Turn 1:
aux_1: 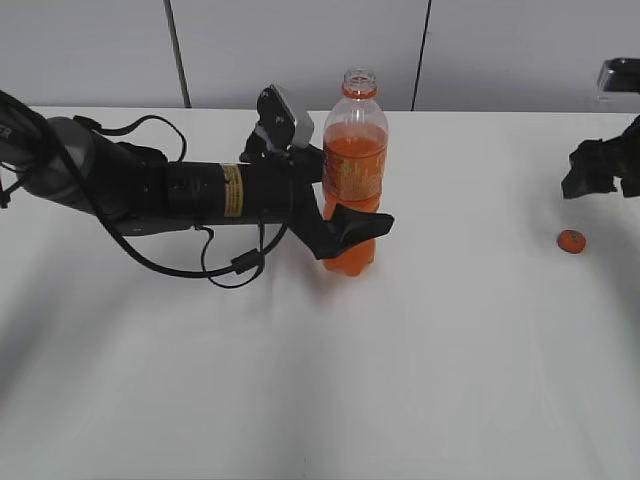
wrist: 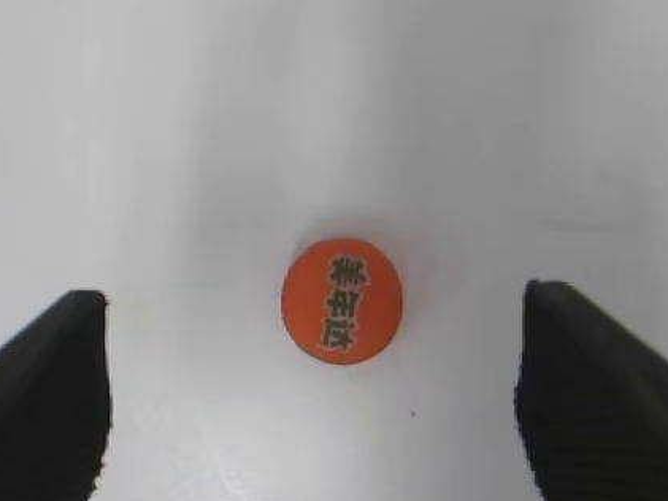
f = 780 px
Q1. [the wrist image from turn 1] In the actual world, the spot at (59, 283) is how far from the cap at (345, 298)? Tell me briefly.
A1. Approximately 2.7 inches.

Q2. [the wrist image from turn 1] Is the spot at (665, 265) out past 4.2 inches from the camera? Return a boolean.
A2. true

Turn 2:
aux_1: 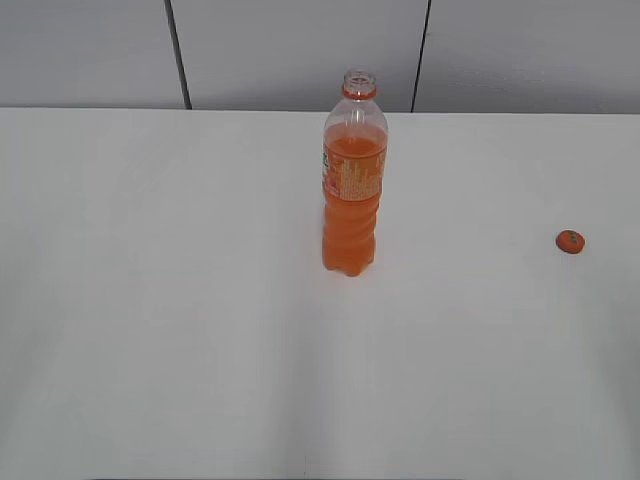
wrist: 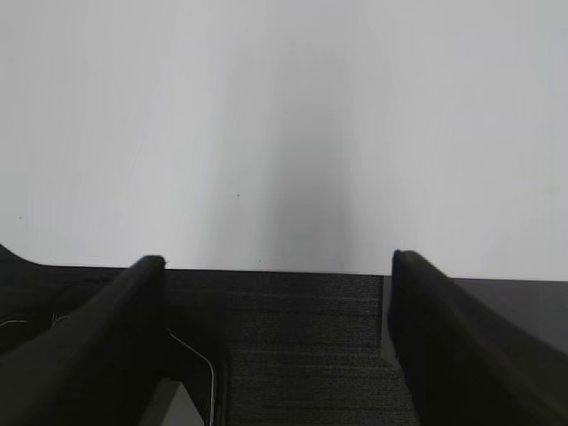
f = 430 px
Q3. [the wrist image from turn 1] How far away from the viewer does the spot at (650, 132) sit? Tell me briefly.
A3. That's 6.9 inches.

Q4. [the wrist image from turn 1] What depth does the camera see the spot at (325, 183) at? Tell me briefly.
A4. It's 7.1 inches away.

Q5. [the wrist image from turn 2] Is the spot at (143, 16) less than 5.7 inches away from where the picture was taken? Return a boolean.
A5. false

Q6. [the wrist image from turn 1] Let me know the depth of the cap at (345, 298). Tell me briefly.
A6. Roughly 6.8 inches from the viewpoint.

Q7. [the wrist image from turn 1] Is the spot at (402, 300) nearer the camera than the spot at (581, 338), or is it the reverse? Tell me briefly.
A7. The closer one is the spot at (581, 338).

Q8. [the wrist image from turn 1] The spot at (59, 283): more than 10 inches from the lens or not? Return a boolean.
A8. false

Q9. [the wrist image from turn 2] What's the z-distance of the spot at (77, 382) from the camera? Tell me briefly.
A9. 2.7 inches.

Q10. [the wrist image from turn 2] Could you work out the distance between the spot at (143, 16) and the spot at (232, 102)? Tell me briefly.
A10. Close to 3.2 inches.

